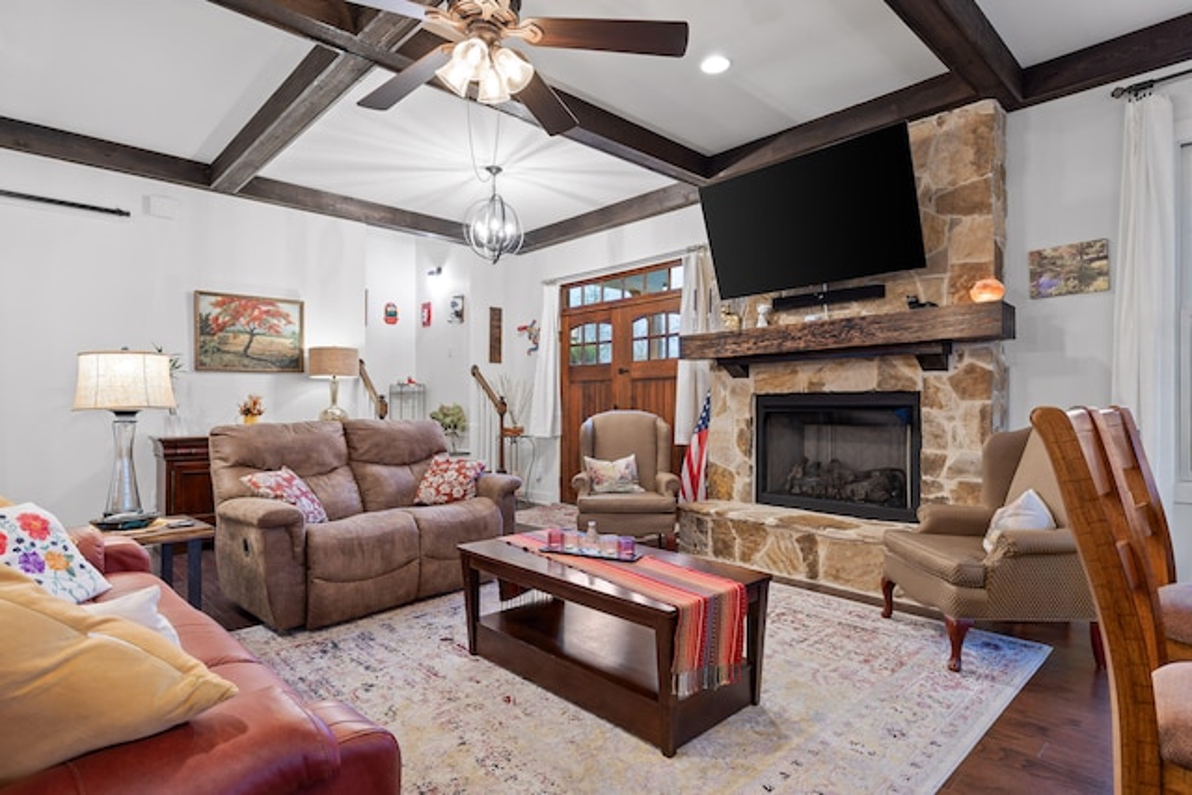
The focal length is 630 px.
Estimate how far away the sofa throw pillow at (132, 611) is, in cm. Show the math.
Edge pixels: (83, 606), (181, 645)
Real size ≈ 20.7 cm
Apparent size = sqrt((181 - 83)^2 + (645 - 606)^2) = 105 px
Distance = focal length * real size / apparent size = 630 * 20.7 / 105 = 124.2 cm
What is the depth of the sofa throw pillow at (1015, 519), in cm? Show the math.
Edge pixels: (982, 544), (1054, 517)
Real size ≈ 33.1 cm
Apparent size = sqrt((1054 - 982)^2 + (544 - 517)^2) = 77 px
Distance = focal length * real size / apparent size = 630 * 33.1 / 77 = 270.8 cm
